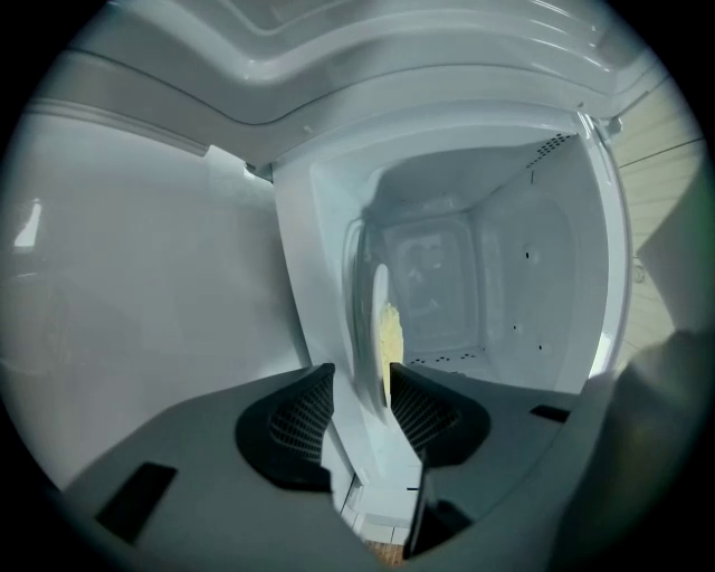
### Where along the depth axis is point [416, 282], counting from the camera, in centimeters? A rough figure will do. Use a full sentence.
Point [416, 282] sits 32 centimeters from the camera.

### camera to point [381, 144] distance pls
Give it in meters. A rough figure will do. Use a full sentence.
From the viewpoint of this photo, point [381, 144] is 0.08 meters away.

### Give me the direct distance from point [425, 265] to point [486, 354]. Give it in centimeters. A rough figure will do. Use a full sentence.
The straight-line distance between point [425, 265] and point [486, 354] is 23 centimeters.

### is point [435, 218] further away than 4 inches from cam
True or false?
True

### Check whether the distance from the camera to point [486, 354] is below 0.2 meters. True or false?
False

